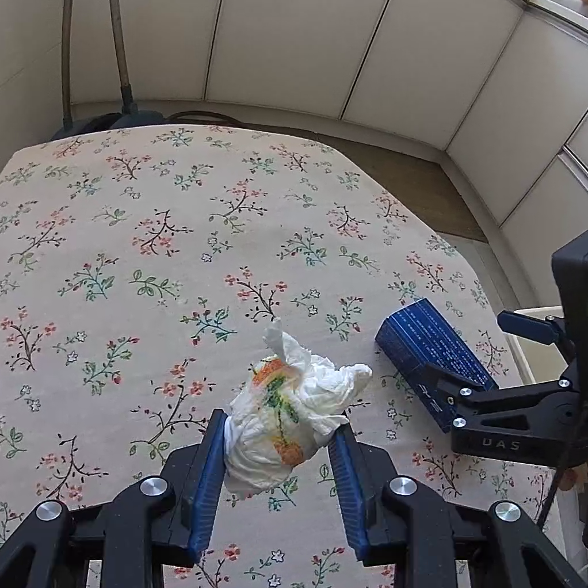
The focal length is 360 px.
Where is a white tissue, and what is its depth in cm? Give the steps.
Location: (295, 397)
Edges: (236, 397), (327, 442)
Apparent size = √((327 - 236)² + (442 - 397)²) = 102 px
Actual size ≈ 3.1 cm
Distance from the camera = focal length × actual size / apparent size = 360 × 3.1 / 102 = 10.9 cm
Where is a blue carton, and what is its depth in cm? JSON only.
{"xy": [416, 335], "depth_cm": 26.4}
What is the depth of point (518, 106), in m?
0.66
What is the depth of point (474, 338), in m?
0.34
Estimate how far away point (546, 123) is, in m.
0.59
